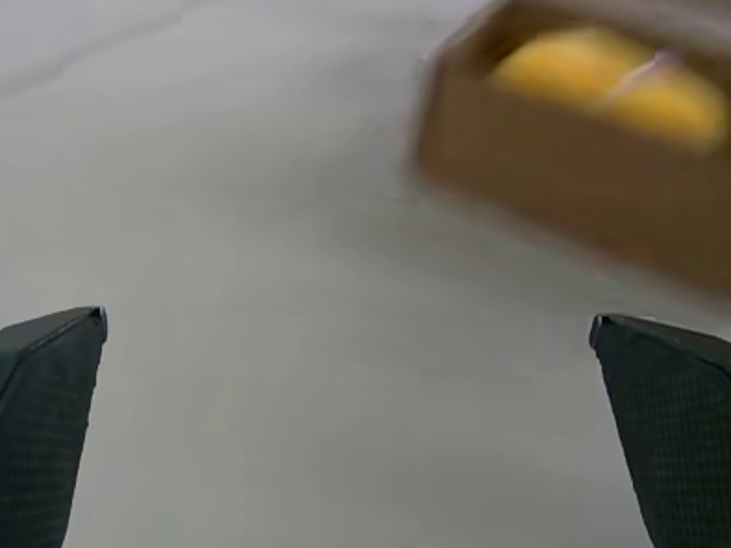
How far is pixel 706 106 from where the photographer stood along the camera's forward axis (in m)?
0.319

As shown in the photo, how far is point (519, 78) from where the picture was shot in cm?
31.2

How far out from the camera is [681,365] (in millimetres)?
84

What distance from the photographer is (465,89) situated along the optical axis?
0.303m

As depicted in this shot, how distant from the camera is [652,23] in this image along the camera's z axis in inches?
13.84

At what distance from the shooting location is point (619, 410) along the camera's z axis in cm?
10.1

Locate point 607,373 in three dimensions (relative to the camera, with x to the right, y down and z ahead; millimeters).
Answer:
(34, 14, 105)

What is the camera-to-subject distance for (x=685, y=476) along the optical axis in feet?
0.272

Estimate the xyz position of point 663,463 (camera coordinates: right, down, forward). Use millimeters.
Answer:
(35, 22, 88)

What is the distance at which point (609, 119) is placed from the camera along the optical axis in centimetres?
29.4

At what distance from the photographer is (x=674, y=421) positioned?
8.5cm

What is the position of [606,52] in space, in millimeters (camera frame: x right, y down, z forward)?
(106, -98, 335)
